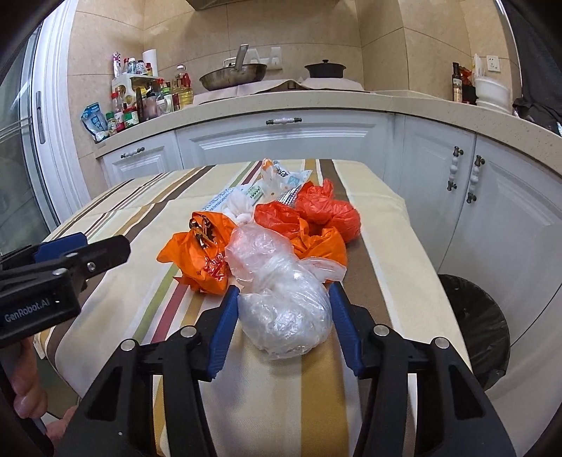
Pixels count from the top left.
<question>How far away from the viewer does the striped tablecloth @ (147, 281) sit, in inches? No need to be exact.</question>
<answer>7</answer>
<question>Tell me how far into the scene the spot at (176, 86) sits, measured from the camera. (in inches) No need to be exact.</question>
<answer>30</answer>
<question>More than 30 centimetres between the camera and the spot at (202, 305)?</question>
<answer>no</answer>
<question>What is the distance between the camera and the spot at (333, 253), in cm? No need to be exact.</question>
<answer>15</answer>
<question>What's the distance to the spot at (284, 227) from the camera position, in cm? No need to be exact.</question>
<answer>18</answer>
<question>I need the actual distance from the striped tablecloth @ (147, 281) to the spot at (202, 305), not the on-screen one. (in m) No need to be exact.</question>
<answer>0.07</answer>
